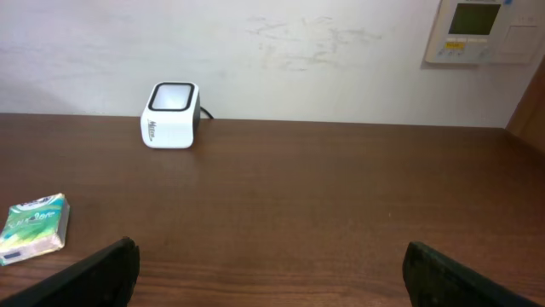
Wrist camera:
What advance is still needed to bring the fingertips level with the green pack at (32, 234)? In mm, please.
147mm
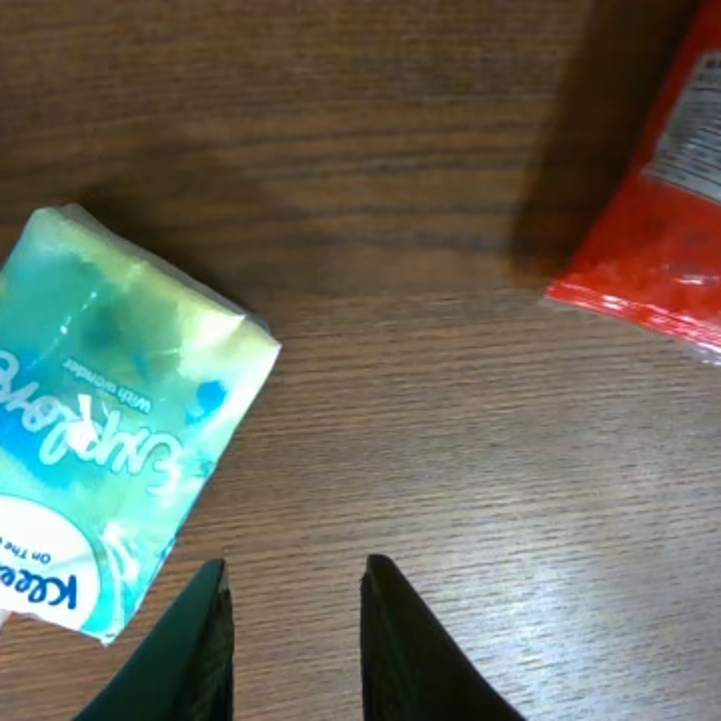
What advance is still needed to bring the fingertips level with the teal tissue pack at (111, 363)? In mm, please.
38mm
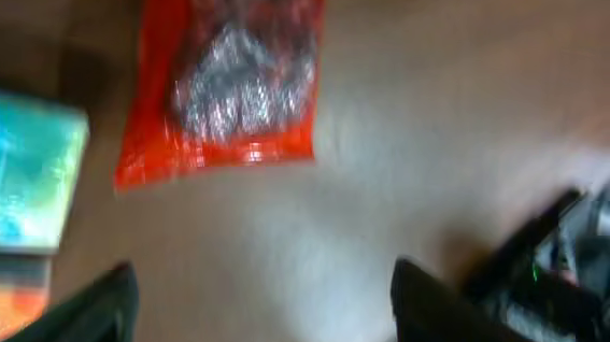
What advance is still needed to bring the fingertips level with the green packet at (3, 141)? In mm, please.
44mm
